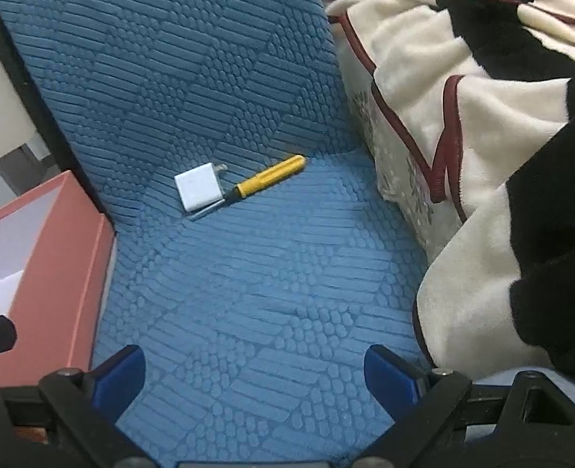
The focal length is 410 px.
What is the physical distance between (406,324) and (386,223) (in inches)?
5.44

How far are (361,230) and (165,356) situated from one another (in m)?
0.26

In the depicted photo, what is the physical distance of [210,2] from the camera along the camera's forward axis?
39.2 centimetres

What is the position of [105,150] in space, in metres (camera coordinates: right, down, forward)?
(-0.230, -0.111, 0.471)

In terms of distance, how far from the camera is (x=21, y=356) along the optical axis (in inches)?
11.32

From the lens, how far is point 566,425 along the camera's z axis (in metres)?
0.06

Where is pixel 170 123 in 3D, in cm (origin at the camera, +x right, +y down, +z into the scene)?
(-14.1, -13.7, 46.9)

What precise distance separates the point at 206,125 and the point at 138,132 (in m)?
0.09

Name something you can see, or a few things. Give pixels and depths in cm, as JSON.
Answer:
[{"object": "adapter", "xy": [198, 188], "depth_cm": 49.5}, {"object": "box", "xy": [52, 288], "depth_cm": 36.9}, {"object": "screwdriver", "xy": [268, 177], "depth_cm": 49.4}]

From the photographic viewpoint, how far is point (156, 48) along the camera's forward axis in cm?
41.3

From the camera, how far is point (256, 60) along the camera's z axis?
0.43 meters

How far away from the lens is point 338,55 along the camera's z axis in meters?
0.44

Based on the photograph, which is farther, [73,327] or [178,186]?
[178,186]

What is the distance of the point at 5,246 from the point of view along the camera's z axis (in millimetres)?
506

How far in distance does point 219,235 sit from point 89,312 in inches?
7.25

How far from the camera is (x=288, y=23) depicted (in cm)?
41.1

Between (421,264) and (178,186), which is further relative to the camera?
(178,186)

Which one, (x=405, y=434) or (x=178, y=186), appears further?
(x=178, y=186)
